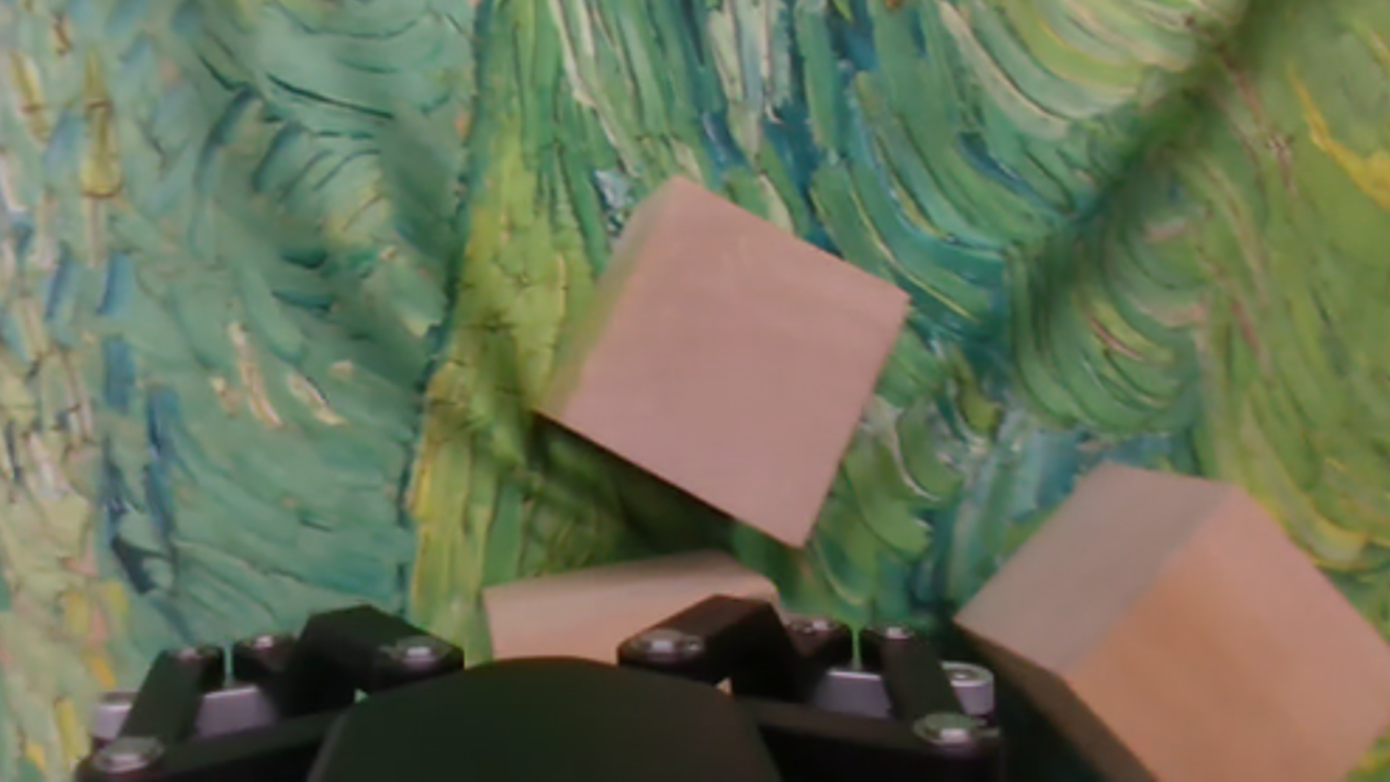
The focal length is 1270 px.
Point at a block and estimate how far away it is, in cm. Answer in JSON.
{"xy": [732, 341], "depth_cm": 26.8}
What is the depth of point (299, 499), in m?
0.313
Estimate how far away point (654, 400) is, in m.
0.266
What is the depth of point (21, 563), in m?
0.306
